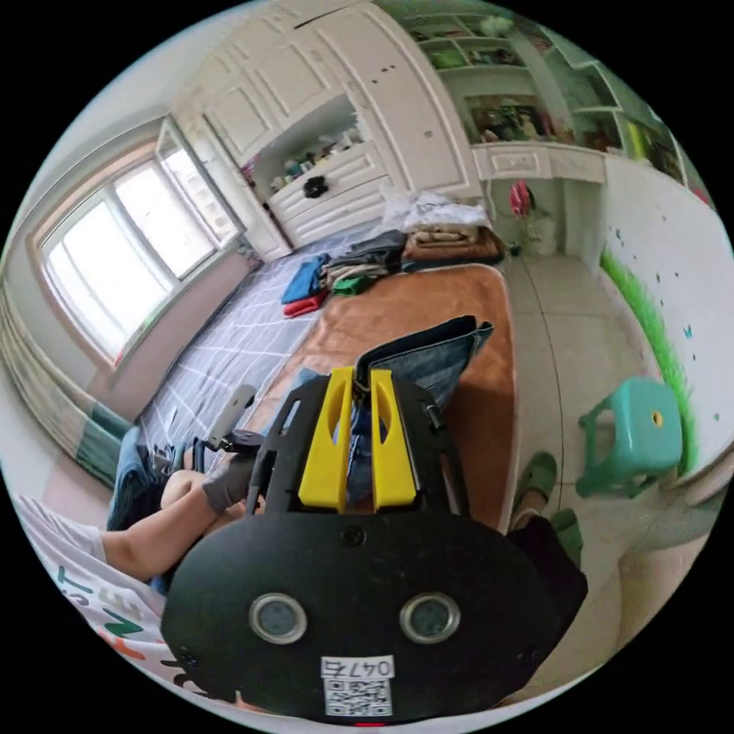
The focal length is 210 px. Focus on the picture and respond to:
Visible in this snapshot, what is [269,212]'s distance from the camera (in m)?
1.270

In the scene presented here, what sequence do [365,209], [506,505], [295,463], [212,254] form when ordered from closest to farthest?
1. [295,463]
2. [506,505]
3. [365,209]
4. [212,254]

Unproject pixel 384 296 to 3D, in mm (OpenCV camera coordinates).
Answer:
(49, -244, 665)

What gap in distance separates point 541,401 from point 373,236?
39.14 inches

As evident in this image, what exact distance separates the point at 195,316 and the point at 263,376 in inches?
54.41

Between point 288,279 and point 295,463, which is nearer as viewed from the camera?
point 295,463

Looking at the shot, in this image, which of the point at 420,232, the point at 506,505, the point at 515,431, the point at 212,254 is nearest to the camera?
the point at 506,505

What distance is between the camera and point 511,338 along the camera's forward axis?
0.396 metres

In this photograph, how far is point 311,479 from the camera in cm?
6.3

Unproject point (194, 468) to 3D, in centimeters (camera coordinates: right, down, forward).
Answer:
(-51.1, 28.0, 46.4)

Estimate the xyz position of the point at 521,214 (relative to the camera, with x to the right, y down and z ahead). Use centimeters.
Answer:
(76.8, -79.6, 74.5)

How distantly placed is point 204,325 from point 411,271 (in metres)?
1.677

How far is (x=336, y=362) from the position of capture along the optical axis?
0.550 m

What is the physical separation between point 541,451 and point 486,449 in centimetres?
55.2

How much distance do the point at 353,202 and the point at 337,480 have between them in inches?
58.21

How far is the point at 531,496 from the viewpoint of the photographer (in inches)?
18.26

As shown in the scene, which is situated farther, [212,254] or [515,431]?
[212,254]

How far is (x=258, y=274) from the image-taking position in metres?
1.657

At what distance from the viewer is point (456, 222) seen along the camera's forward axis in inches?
21.19

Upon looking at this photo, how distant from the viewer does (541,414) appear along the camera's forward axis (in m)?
0.663

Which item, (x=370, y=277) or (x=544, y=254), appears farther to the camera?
(x=544, y=254)

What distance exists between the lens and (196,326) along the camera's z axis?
1.405m

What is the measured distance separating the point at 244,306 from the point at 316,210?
0.818m
